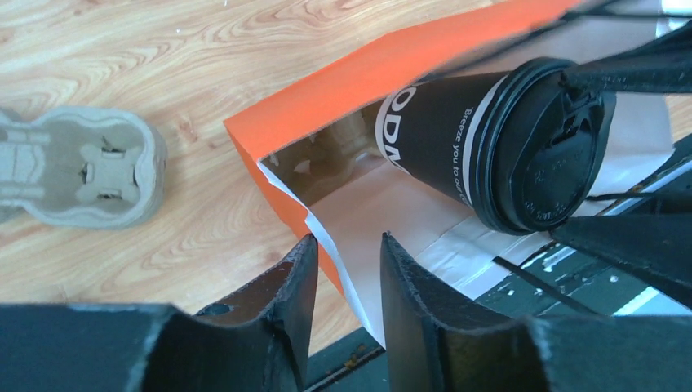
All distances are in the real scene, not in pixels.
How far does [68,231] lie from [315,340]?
27.9 centimetres

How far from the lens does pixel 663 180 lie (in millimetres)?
496

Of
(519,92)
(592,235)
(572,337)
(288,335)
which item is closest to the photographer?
(572,337)

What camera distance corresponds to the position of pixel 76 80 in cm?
37.4

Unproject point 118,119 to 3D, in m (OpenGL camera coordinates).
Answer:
(-0.207, 0.071, -0.310)

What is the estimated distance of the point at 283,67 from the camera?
419 millimetres

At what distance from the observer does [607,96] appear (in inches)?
6.44

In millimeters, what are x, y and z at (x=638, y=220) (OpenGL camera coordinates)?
(143, -10, -174)

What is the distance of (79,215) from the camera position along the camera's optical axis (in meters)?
0.296

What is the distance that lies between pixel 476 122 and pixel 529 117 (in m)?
0.021

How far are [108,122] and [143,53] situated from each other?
0.126m

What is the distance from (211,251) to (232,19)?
0.889 ft

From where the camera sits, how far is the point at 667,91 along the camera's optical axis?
4.69 inches

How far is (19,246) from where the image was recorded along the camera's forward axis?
347 millimetres

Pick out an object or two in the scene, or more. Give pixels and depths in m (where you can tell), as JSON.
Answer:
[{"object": "coffee cup", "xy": [445, 139], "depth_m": 0.175}, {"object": "orange paper bag", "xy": [367, 73]}]

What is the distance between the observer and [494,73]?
0.171 meters

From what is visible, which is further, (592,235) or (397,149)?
(397,149)

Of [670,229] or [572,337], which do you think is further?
[670,229]
